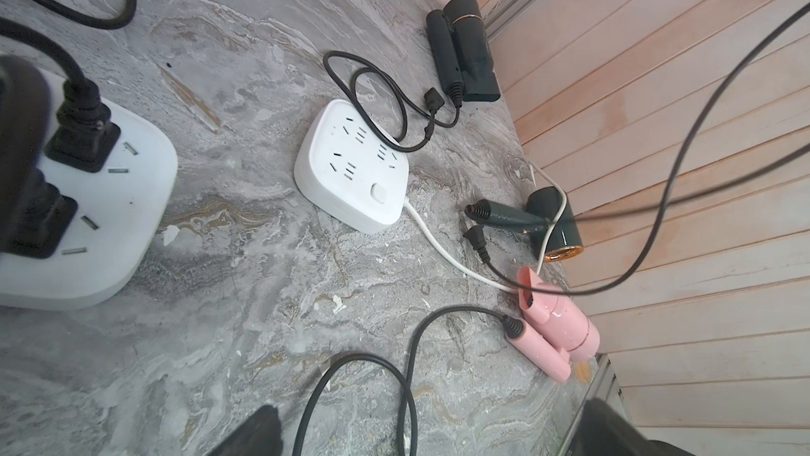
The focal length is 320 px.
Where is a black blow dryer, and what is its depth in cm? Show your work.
Position in the image: (456, 34)
Edge pixels: (449, 2), (473, 101)
Apparent size = √((473 − 449)² + (101 − 2)²) = 102 px
Real size ≈ 15.8 cm
Depth = focal length × real size / apparent size = 320 × 15.8 / 102 = 49.6 cm
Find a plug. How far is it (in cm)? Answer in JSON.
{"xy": [87, 136], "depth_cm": 13.9}
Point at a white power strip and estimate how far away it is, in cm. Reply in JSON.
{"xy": [349, 171], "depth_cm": 26.5}
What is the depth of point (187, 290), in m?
0.188
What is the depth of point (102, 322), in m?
0.159
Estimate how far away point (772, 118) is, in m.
0.491
